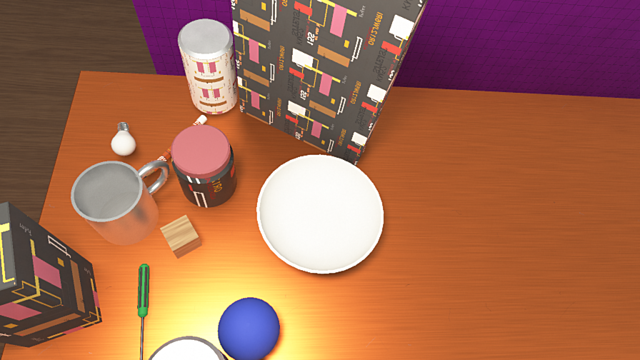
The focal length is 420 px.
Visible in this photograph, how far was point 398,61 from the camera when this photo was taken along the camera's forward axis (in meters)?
0.410

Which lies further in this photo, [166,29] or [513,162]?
[166,29]

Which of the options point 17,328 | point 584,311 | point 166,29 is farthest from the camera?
point 166,29

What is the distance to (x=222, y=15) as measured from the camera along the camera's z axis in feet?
3.009

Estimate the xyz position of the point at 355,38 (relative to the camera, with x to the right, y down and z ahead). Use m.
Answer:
(0.034, -0.137, 0.411)

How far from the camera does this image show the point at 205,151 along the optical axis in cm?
47.8

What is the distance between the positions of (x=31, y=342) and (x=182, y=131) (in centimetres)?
27.0

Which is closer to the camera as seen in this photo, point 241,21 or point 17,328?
point 17,328

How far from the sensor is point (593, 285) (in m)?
0.566

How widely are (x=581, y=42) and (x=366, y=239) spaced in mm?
862

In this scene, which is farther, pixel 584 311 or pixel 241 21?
pixel 584 311

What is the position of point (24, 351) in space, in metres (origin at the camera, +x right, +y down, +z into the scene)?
(-0.316, 0.184, 0.454)

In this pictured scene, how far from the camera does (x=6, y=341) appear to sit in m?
0.410

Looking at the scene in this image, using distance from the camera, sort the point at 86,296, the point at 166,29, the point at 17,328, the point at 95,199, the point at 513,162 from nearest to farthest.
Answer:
the point at 17,328
the point at 86,296
the point at 95,199
the point at 513,162
the point at 166,29

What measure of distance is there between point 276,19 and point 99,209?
12.46 inches

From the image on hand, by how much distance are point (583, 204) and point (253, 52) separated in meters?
0.514

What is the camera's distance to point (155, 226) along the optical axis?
0.530m

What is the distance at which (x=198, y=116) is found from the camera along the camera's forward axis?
2.002 feet

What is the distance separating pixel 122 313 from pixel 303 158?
279 millimetres

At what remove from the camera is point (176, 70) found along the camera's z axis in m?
1.068

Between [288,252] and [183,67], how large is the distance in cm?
72.2

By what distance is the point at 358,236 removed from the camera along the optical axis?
0.543 meters

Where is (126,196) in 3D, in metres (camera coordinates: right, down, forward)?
(-0.246, 0.021, 0.540)
